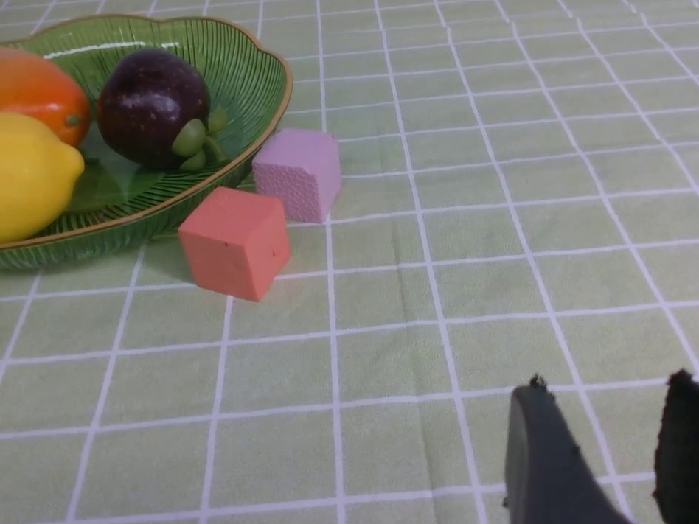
Operator: How far away does pixel 650,489 sit from the point where this was shot, in centimeters?
Robot: ~24.2 cm.
Operator: how far is it pixel 346,179 to pixel 212,148
I need it in centimeters.
Robot: ~7.8 cm.
Operator: Depth ordering question: pixel 212,148 in front of pixel 697,424 relative to the camera?
Robot: No.
Operator: Estimate the distance between the camera and pixel 346,179. I need it in centimeters.
Robot: ~38.7 cm.
Operator: hey which is further back, pixel 314,145 or pixel 206,421
Robot: Pixel 314,145.
Operator: Guess how far pixel 665,180 is from the lens. I need it in centimeters.
Robot: ~37.6 cm.
